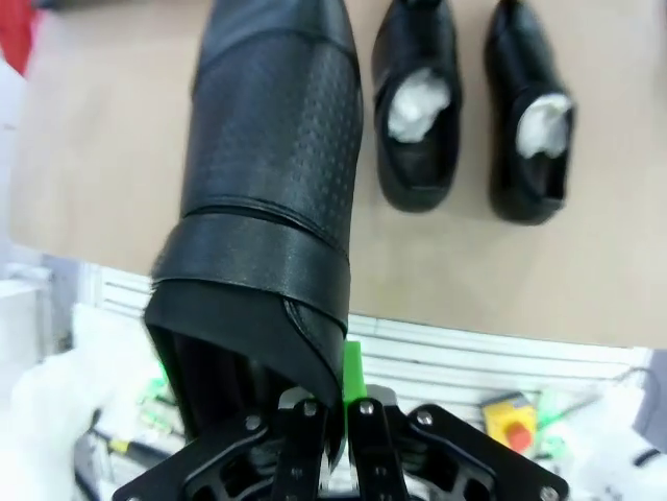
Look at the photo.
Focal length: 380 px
[INFO] the spot at (298, 296) z-depth: 104 mm
[INFO] distance from camera to the spot at (115, 483): 597 mm
[INFO] the spot at (452, 58) depth (from camera): 325 mm
[INFO] camera-to-spot at (441, 41) distance: 321 mm
[INFO] the spot at (120, 408) camera range: 464 mm
[INFO] lens-to-spot at (373, 295) distance: 408 mm
[INFO] the spot at (48, 215) camera range: 433 mm
